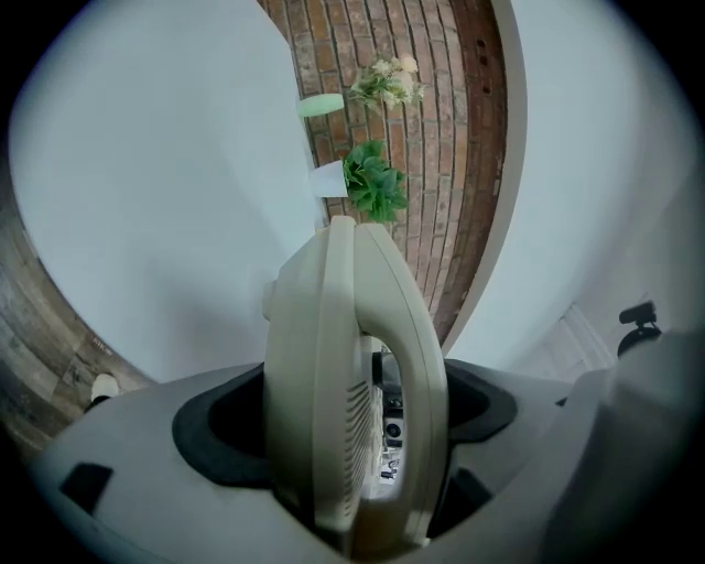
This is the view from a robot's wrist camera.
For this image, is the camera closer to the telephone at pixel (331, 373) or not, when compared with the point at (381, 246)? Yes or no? Yes
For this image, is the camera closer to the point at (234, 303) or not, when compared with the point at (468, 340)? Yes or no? Yes
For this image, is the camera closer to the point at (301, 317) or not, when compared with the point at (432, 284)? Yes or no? Yes
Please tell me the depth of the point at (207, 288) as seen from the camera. 4.5 inches
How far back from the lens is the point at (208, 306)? 4.4 inches
